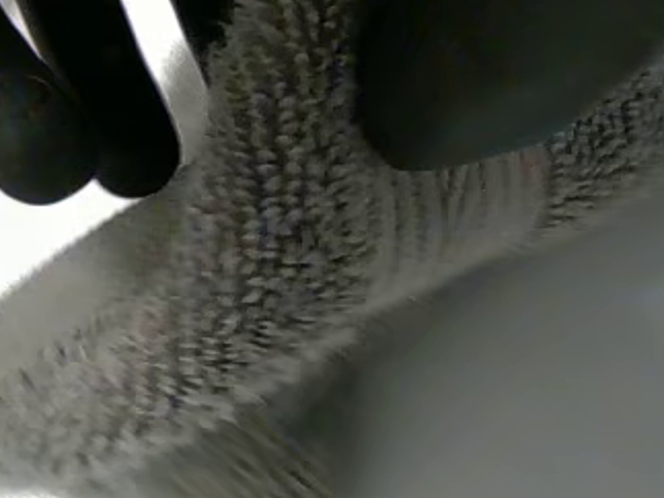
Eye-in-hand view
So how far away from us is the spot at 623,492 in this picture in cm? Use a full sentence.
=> The camera sees the spot at 623,492 at a depth of 14.3 centimeters.
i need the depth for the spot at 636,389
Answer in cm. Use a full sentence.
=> From the lens, the spot at 636,389 is about 15.0 centimeters away.
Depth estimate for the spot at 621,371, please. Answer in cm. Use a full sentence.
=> The spot at 621,371 appears at a camera distance of 15.3 centimeters.
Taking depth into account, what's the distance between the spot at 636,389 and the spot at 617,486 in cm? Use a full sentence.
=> As the crow flies, the spot at 636,389 to the spot at 617,486 is 1.7 centimeters.
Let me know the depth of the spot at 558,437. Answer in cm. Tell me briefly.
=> The depth at the spot at 558,437 is 15.6 centimeters.
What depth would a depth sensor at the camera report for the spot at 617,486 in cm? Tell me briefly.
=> The depth at the spot at 617,486 is 14.4 centimeters.
